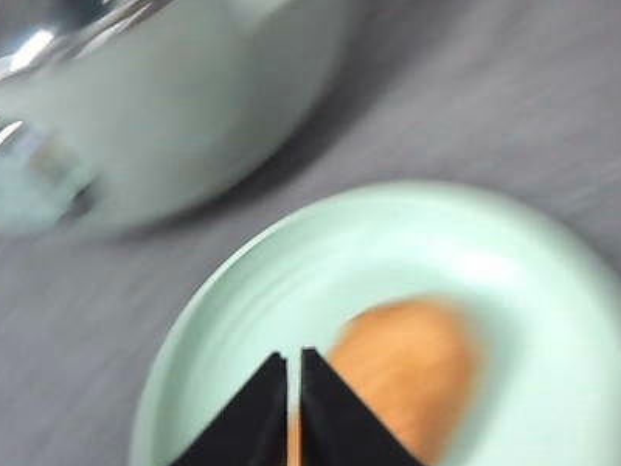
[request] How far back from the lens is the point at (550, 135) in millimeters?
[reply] 340mm
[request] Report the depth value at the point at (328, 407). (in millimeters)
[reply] 103mm
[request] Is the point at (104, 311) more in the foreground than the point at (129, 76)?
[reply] No
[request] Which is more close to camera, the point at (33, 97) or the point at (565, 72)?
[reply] The point at (33, 97)
